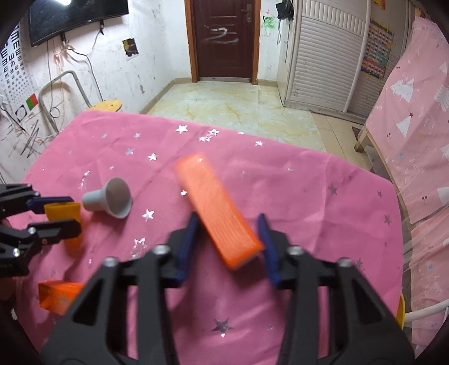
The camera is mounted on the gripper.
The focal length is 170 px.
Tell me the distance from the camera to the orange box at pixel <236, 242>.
94 millimeters
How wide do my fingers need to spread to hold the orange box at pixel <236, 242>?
23 millimeters
